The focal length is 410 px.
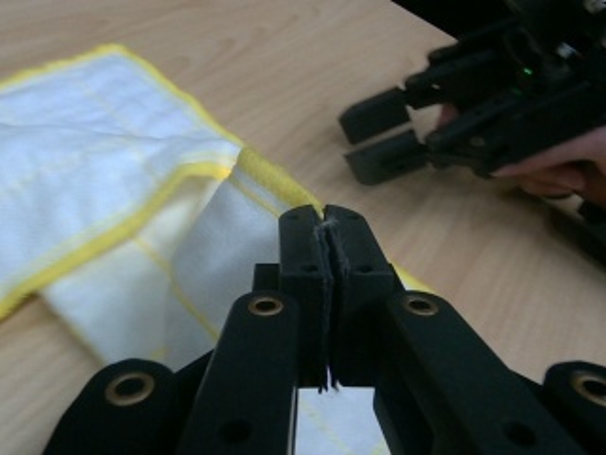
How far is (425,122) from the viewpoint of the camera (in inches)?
12.57

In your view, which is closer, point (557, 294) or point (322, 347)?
point (322, 347)

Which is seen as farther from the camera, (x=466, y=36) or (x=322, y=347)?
(x=466, y=36)

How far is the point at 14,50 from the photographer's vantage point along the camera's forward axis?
243 mm

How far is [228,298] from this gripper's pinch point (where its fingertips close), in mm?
56

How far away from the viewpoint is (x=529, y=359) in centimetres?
21.3

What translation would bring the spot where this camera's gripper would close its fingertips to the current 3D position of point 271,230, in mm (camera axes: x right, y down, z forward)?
(-15, -7, 39)

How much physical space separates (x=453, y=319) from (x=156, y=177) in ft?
0.54

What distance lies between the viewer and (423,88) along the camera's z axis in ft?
0.80

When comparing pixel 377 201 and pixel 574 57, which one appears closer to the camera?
pixel 574 57

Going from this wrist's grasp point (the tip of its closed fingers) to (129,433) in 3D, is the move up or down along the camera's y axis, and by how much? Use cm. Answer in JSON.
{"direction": "down", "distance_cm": 1.8}

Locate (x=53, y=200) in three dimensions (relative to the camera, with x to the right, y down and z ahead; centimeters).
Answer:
(-10.9, -1.2, 17.4)

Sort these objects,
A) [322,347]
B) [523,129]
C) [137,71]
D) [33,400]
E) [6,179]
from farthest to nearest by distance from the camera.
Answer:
[137,71] → [523,129] → [6,179] → [33,400] → [322,347]

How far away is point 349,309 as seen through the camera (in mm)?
82

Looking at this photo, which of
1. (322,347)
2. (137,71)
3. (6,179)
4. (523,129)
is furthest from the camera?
(137,71)

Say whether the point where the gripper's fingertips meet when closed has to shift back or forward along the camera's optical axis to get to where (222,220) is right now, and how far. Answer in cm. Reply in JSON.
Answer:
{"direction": "forward", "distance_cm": 5.1}

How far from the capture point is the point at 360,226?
0.349 feet

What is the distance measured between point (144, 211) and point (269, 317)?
14.1cm

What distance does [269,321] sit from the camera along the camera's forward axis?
0.230 feet

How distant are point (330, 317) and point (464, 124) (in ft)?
0.51

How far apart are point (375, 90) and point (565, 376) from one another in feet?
0.98

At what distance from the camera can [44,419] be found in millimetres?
137

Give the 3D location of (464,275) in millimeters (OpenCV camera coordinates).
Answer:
(90, 27, 235)

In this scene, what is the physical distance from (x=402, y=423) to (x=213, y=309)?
10.2 cm

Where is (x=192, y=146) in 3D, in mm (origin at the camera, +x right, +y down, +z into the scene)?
(-58, -42, 213)

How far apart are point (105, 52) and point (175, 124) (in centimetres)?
8.1

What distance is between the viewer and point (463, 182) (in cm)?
28.6
